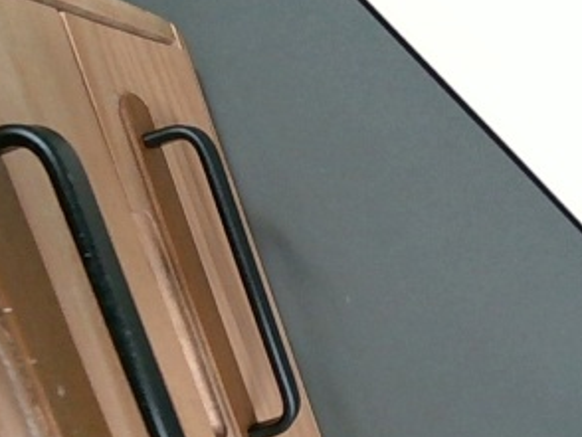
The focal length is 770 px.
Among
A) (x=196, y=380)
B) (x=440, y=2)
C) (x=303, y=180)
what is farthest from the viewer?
(x=303, y=180)

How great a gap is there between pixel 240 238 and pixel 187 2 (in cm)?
20.1

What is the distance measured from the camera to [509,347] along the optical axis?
492 mm

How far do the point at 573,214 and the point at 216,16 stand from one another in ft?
0.853

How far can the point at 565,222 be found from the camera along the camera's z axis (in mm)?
476

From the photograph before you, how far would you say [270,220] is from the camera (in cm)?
52.0

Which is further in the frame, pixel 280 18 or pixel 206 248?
pixel 280 18

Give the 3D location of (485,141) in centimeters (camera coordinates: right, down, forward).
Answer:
(12.4, -4.8, 48.2)

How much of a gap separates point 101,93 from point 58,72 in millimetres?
34

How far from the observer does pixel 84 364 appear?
0.267 meters

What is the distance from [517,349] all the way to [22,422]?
1.137 feet

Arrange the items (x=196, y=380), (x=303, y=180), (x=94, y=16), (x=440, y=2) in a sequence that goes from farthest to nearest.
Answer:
(x=303, y=180) > (x=440, y=2) > (x=94, y=16) > (x=196, y=380)

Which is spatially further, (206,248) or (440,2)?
(440,2)

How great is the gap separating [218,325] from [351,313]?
0.137m

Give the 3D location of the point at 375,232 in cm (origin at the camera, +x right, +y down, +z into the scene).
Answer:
(5.6, 1.0, 50.4)

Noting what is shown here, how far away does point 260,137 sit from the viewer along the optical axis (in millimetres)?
515

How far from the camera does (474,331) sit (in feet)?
1.627

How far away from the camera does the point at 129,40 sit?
425 millimetres

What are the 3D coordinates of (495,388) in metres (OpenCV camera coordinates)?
(0.138, 0.115, 0.497)

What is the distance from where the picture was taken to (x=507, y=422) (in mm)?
497

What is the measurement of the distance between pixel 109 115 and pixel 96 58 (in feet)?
0.097

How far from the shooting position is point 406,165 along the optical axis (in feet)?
1.624

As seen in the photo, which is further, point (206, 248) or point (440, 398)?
point (440, 398)
